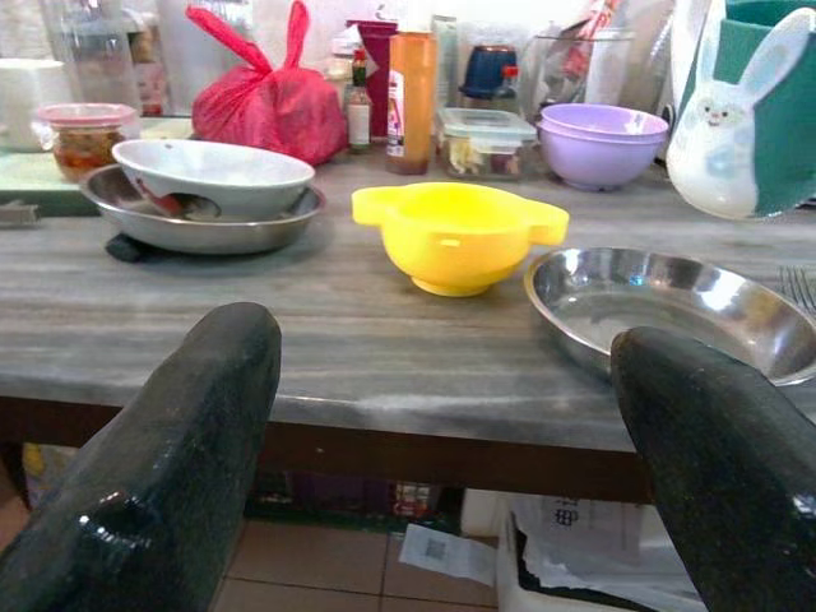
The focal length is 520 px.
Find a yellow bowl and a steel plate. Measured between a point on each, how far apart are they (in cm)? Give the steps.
Yellow bowl: at (457, 233), depth ≈ 31.6 cm
Steel plate: at (676, 300), depth ≈ 34.7 cm
Offset across the image ≈ 15.6 cm
Depth offset = 34.7 − 31.6 = 3.1 cm
Straight-line distance = √(offset across the image² + depth offset²) = √(15.6² + 3.1²) = 15.9 cm
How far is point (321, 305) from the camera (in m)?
0.345
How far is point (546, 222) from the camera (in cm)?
34.3
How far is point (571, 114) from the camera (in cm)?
65.2
